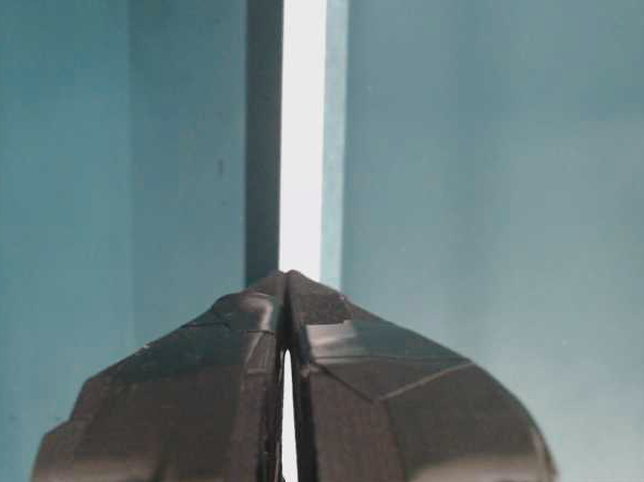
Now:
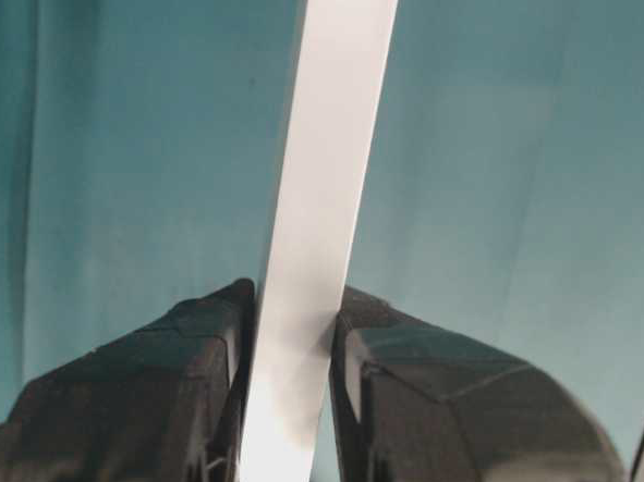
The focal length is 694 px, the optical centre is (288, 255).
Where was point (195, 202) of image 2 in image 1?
[150, 311]
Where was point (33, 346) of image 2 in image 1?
out of view
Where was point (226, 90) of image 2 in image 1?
[170, 139]
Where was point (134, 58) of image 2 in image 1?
[30, 112]
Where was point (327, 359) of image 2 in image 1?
moved
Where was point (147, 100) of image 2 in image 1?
[58, 171]
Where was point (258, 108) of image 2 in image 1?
[223, 156]
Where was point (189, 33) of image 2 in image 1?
[104, 63]
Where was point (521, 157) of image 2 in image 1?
[632, 168]
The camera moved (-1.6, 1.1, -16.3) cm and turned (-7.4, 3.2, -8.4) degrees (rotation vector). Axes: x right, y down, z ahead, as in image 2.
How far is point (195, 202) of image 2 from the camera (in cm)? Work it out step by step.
In image 1: (150, 311)
Lens distortion: small
Without the rotation = (150, 311) rotated by (7.4, -3.2, 8.4) degrees = (109, 198)
Disparity in x = 109 - 195 = -86 px
Pixels from centre = 109 - 288 = -179 px
Depth = (focal length * move right - pixels from centre * move ahead) / disparity = (694 * (-1.6) - (-179) * (-16.3)) / (-86) = (-1110.4 - 2917.7) / (-86) = -4028.1 / (-86) = 46.8 cm
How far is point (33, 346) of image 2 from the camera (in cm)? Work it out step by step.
In image 1: out of view, so can't triangulate
Depth by eye ~ 49.3 cm
